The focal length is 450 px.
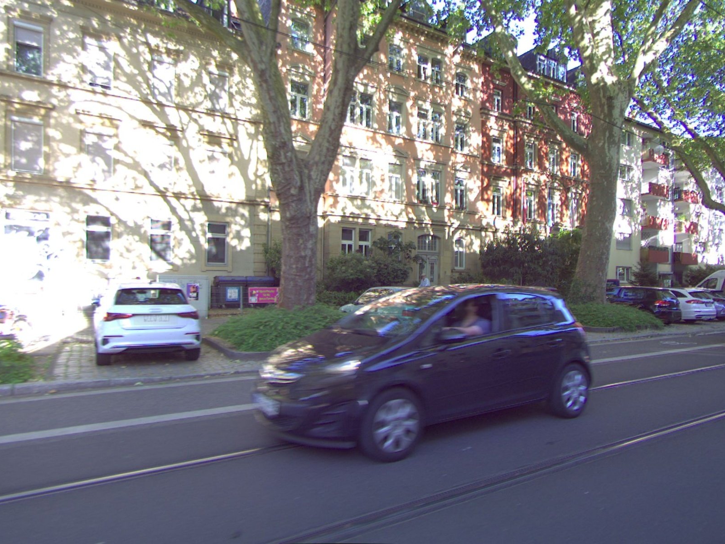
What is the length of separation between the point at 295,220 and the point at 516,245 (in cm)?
2310

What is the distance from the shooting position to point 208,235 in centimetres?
2467

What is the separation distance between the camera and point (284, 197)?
9.57 metres

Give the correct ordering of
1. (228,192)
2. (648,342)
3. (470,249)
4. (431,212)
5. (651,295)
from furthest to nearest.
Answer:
(470,249) > (431,212) > (228,192) > (651,295) > (648,342)

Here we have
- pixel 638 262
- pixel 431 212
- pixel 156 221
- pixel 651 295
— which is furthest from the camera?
pixel 638 262

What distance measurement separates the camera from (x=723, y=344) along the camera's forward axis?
11288 mm

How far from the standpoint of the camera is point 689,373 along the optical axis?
747cm

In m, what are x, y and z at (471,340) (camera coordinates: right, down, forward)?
(1.05, 0.64, 4.35)

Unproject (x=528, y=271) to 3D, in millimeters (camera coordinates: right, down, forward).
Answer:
(9818, -29, 26959)

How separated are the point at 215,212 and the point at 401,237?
404 inches

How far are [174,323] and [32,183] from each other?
13.5m

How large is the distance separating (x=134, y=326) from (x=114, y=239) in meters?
12.7

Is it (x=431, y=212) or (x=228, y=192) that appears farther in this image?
(x=431, y=212)

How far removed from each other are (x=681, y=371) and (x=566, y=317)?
13.2 ft

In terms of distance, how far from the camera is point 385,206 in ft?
80.9

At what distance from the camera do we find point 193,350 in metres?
8.09

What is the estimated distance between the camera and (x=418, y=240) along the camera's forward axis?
86.1 feet

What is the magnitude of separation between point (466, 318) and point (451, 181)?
81.8 ft

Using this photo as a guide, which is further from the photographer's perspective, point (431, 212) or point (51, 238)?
point (431, 212)

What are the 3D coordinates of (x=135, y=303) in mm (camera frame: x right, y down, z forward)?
(-3826, 519, 7330)

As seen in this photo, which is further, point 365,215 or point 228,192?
point 365,215

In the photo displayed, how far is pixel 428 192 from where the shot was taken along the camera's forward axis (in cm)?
2637

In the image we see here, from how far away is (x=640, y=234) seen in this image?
42318 mm
